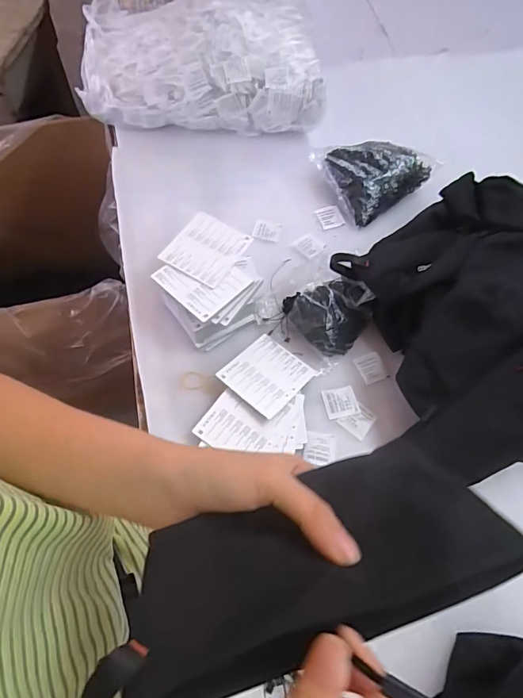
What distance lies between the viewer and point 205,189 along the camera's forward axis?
0.725 metres

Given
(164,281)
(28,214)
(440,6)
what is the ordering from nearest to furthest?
(164,281), (28,214), (440,6)

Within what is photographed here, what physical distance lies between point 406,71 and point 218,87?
454 mm

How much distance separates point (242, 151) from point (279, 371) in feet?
1.417

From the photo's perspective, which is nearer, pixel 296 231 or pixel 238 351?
pixel 238 351

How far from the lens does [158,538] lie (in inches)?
9.35

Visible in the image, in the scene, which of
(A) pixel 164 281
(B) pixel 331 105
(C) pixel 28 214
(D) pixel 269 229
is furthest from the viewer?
(C) pixel 28 214

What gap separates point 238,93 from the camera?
0.732 metres

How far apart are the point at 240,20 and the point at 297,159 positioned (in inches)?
10.37

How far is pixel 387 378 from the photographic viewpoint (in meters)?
0.598

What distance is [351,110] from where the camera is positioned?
96.2cm

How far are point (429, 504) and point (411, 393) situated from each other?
0.310 meters

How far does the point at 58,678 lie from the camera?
0.243 meters

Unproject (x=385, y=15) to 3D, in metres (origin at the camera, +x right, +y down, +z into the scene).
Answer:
(0.405, -1.089, 1.452)

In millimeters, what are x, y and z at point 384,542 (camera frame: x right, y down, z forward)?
(61, 95, 220)

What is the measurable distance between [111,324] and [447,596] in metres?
0.815

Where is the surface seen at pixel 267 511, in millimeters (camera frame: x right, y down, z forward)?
(3, 89, 243)

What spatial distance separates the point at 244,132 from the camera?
0.799m

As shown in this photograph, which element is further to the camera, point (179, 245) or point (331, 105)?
point (331, 105)

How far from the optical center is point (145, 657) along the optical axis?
0.192 metres

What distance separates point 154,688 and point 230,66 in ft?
2.731

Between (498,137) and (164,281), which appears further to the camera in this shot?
(498,137)

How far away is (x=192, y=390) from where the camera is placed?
57.0 cm
